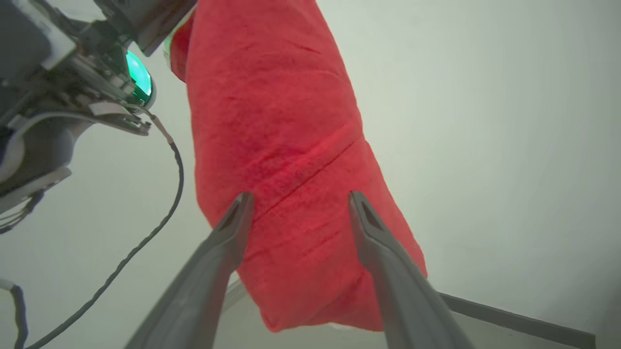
Question: What's the depth of the hanging fabric @ (296, 193) in this frame?
Answer: 0.112 m

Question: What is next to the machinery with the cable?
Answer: The red cloth is next to the machinery, on its right.

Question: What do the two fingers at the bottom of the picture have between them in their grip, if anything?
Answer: Nothing, they look open

Question: What's the range from the camera to the spot at pixel (267, 154)?
Answer: 0.111 m

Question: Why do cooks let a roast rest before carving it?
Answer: Resting helps the meat keep more of its juices when it is cut.

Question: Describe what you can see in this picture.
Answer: A piece of red cloth hangs down in front of a plain pale wall. Dark robot machinery with a green light and a loose cable is at the upper left. Two dark gripper fingers reach in from the bottom.

Question: Measure the straight-line distance from the spot at pixel (249, 182) to the spot at pixel (458, 17).
Answer: 0.534 m

Question: Next, the distance between the spot at pixel (118, 181) and the hanging fabric @ (296, 193).
Answer: 0.597 m

